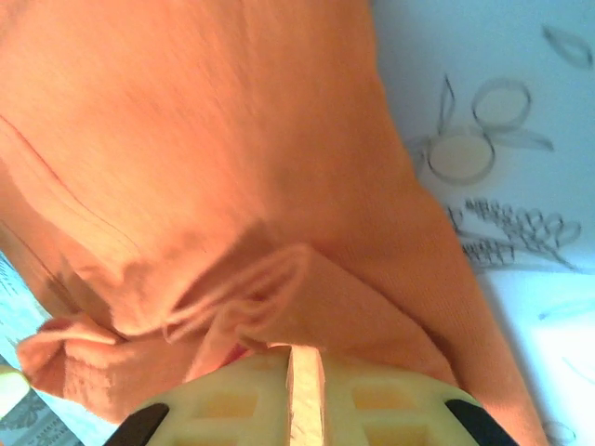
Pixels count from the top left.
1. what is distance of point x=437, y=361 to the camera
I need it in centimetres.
7.9
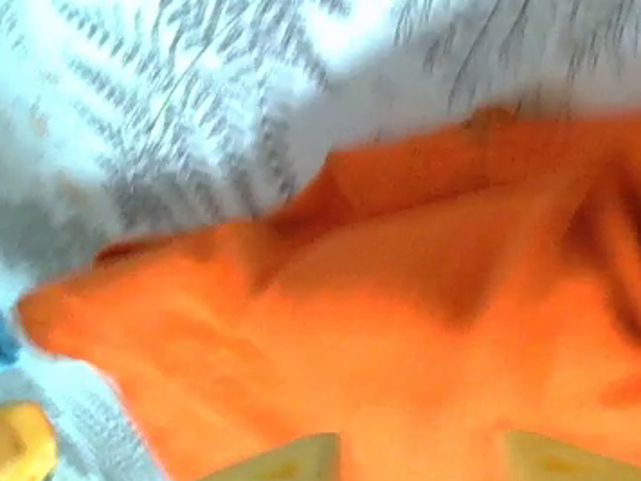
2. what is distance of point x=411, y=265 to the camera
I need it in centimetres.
15.2
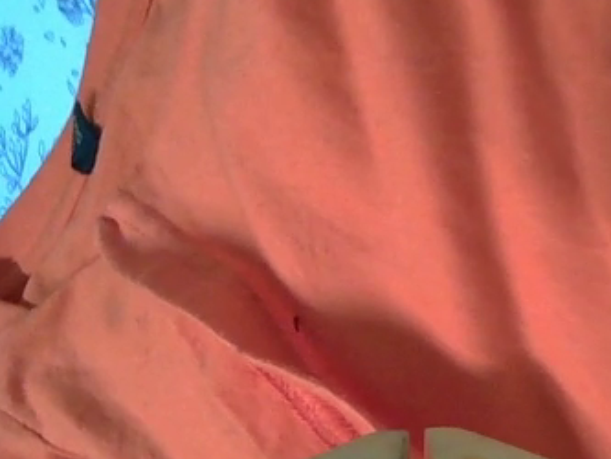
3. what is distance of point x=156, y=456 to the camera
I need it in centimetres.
22.4
